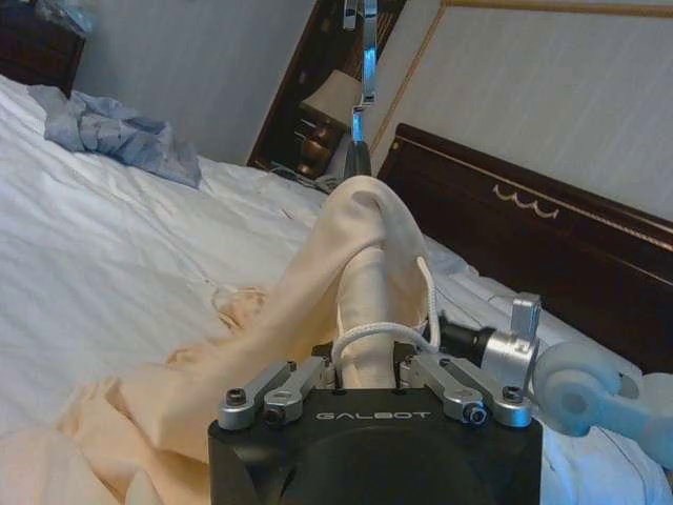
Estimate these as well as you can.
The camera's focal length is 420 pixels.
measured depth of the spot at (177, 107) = 343.9 cm
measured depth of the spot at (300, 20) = 363.8 cm
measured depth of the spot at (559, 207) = 181.1 cm
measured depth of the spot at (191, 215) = 94.3 cm
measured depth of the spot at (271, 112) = 381.0 cm
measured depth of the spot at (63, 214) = 66.3 cm
